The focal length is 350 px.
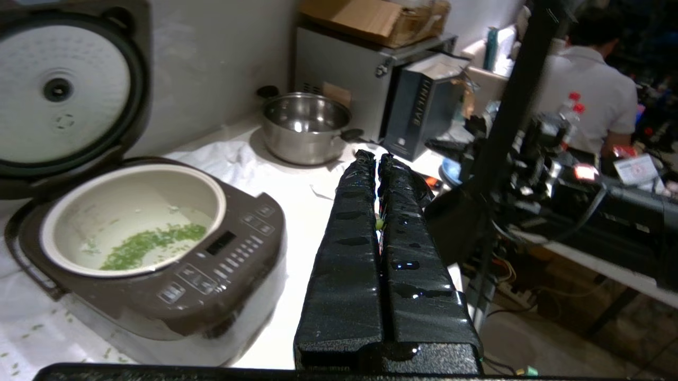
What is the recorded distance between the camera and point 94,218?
0.56 m

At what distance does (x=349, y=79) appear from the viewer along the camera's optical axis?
1.02m

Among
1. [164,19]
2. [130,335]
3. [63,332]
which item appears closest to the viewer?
[130,335]

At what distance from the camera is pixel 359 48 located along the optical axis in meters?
0.95

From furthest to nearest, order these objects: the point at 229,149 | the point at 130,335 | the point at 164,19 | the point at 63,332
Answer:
the point at 229,149
the point at 164,19
the point at 63,332
the point at 130,335

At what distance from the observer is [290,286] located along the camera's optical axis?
63.3 cm

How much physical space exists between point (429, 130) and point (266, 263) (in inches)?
30.31

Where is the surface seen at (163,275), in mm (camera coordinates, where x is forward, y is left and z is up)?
(392, 201, -89)

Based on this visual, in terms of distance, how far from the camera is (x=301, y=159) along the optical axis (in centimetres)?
94.2

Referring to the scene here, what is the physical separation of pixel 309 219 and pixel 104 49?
18.86 inches

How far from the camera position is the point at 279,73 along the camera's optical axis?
43.84 inches

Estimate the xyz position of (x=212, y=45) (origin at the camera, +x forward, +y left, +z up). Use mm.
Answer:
(872, 325, 388)

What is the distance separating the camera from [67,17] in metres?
0.39

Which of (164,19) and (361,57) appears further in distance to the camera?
(361,57)

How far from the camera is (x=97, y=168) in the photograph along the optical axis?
0.56 meters

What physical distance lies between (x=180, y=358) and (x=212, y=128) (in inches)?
28.06

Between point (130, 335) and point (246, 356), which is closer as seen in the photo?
point (130, 335)

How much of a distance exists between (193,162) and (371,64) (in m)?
0.54

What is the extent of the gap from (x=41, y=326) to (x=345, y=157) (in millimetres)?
763

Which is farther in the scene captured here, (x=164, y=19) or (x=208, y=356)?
(x=164, y=19)

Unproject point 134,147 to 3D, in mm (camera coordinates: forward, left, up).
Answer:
(818, 490, 120)

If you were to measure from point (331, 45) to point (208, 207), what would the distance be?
0.64m

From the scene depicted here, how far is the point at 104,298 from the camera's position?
0.40 m
